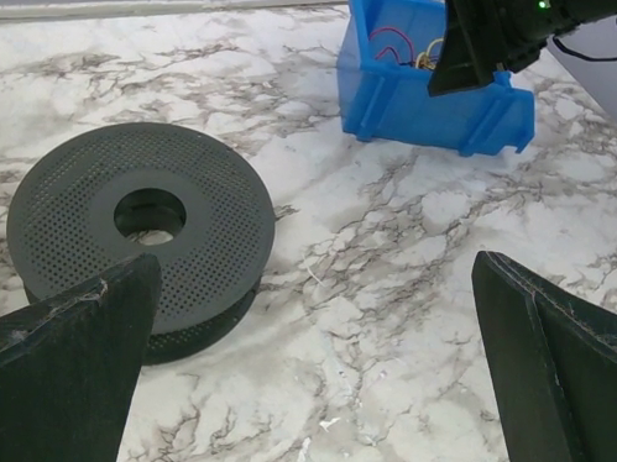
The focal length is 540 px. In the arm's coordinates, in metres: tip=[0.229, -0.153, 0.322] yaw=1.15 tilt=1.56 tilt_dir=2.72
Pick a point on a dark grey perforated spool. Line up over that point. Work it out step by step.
Dark grey perforated spool: pixel (141, 177)
Going straight down, the gripper lands: below the picture
Error right in the picture ≈ -0.096 m
Error up in the picture ≈ 0.215 m
Picture right, in the arm's axes = (cos(yaw), sin(yaw)) = (cos(1.15), sin(1.15)) = (0.408, 0.913)
Picture up, in the arm's axes = (-sin(yaw), cos(yaw)) = (-0.913, 0.408)
Move = error right * picture right + error up * picture up = -0.096 * (0.408, 0.913) + 0.215 * (-0.913, 0.408) = (-0.235, 0.000) m
New position = tip + move = (0.229, -0.153) + (-0.235, 0.000) = (-0.006, -0.153) m
Length of the move = sqrt((-0.235)^2 + 0.000^2) = 0.235 m
Already lined up (within 0.02 m)? 0.235 >= 0.02, so no
